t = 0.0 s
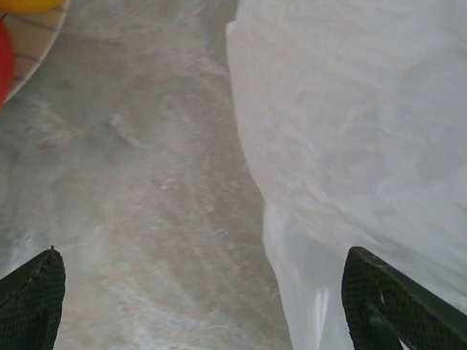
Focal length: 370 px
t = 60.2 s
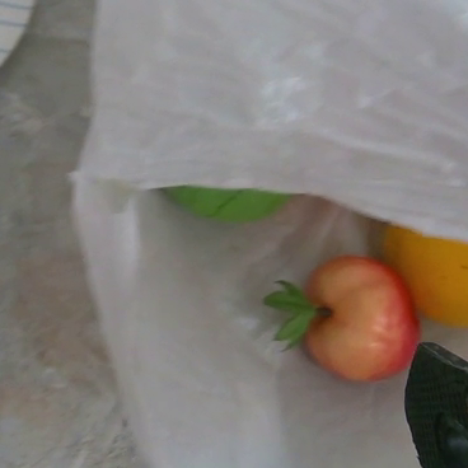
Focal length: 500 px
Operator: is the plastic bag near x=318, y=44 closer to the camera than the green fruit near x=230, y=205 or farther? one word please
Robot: Closer.
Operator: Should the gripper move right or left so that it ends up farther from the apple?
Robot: Left.
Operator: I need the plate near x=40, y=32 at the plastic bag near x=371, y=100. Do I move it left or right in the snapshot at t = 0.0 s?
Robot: Right.
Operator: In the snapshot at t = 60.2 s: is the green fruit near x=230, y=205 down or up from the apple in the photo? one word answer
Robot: Up.
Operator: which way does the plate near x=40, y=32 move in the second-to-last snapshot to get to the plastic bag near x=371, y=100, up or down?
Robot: Down.
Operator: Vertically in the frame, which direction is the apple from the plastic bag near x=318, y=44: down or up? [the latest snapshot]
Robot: Down.
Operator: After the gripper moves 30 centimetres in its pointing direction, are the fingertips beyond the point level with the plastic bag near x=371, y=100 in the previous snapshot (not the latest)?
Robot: Yes.
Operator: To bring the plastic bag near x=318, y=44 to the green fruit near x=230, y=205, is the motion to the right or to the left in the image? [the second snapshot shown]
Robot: Left.
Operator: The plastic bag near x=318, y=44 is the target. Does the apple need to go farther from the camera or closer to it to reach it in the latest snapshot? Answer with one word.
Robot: Closer.
